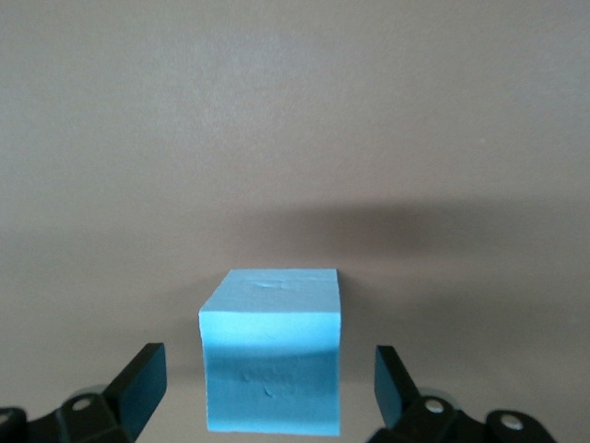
Operator: How far are the pincers' tips from the blue block at (274, 370)?
Robot: 1.2 centimeters
